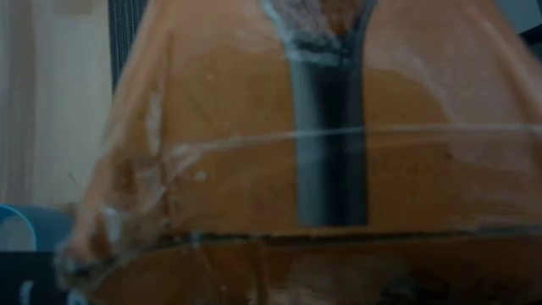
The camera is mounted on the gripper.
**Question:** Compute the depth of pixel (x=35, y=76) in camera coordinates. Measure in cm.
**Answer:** 33.5cm

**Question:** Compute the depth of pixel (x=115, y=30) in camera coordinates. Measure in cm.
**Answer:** 36.6cm

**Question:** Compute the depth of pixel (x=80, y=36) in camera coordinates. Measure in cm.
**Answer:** 35.5cm

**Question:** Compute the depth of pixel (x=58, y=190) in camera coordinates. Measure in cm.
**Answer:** 31.8cm

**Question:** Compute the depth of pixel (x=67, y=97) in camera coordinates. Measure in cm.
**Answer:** 33.9cm

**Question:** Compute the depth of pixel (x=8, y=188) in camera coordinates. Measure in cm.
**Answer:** 30.9cm

